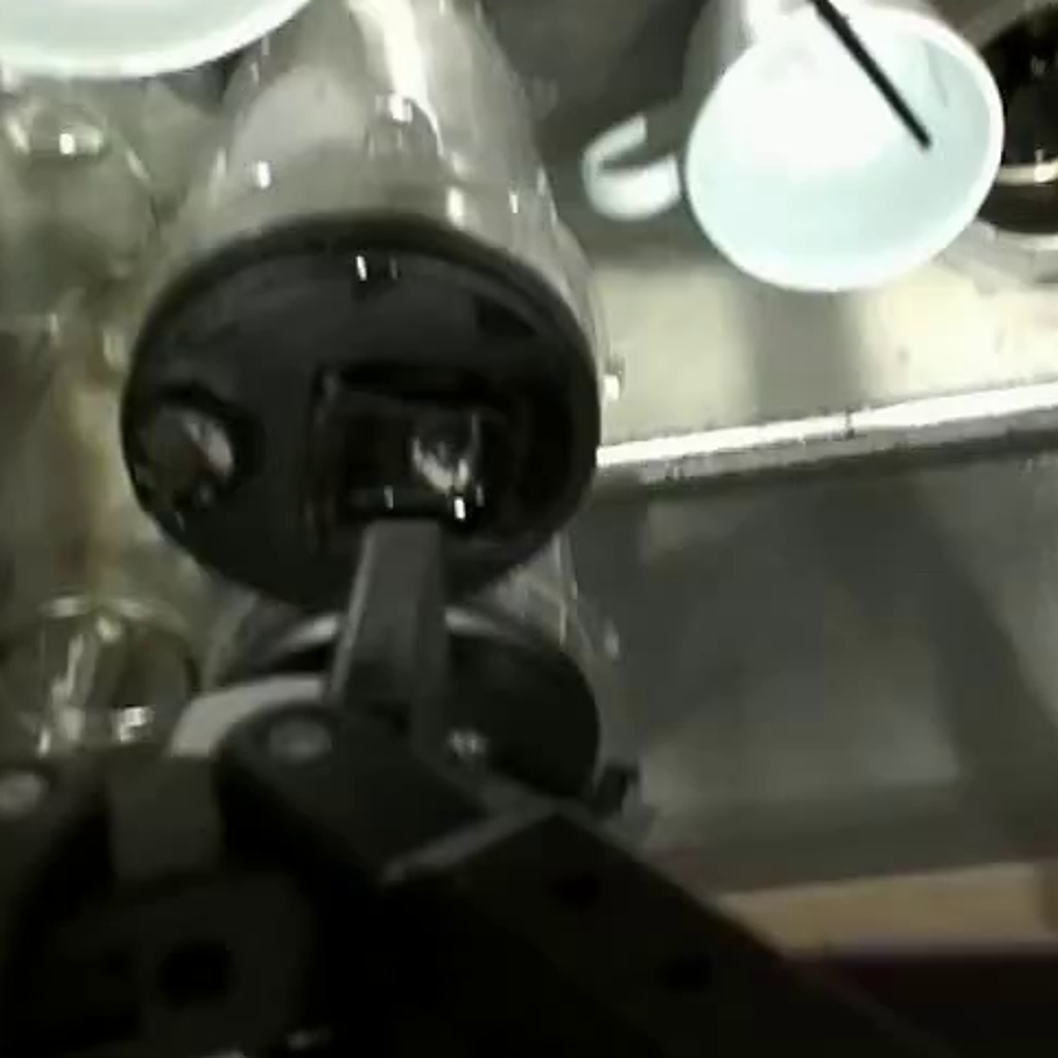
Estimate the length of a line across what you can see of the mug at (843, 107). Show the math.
Real size ≈ 9.2 cm
Endpoints: (722, 251), (927, 8)
Apparent size = sqrt((927 - 722)^2 + (251 - 8)^2) = 318 px
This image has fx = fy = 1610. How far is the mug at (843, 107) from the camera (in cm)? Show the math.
Depth = focal length * real size / apparent size = 1610 * 9.2 / 318 = 46.6 cm
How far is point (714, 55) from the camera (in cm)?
47.5
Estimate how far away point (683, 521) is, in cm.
60.5
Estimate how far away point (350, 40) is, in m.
0.430
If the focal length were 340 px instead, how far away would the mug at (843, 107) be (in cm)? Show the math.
Depth = focal length * real size / apparent size = 340 * 9.2 / 318 = 9.8 cm
